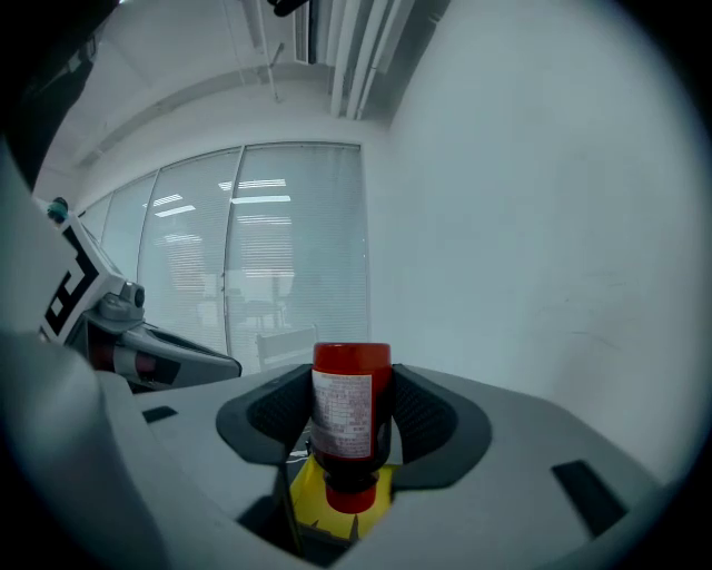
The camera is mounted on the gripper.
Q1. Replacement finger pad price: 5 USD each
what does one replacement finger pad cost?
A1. One replacement finger pad costs 5 USD.

Q2. What's the additional depth of the spot at 269,266 compared with the small bottle at 349,433? [cm] No need to be exact. Answer in a sentence.
A2. It's 107 centimetres deeper.

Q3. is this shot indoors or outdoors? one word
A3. Indoors

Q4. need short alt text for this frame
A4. A gripper holds a dark bottle with red ends and a printed label in a white room with a glass partition.

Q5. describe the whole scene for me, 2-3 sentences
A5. A fisheye view shows a gripper with black textured fingers holding a dark bottle with a pale printed label, cap pointing down over something yellow. Another gripper-like device with a black and white marker is on the left. Behind them are a plain white wall and a glass partition with blinds, with pipes along the ceiling.

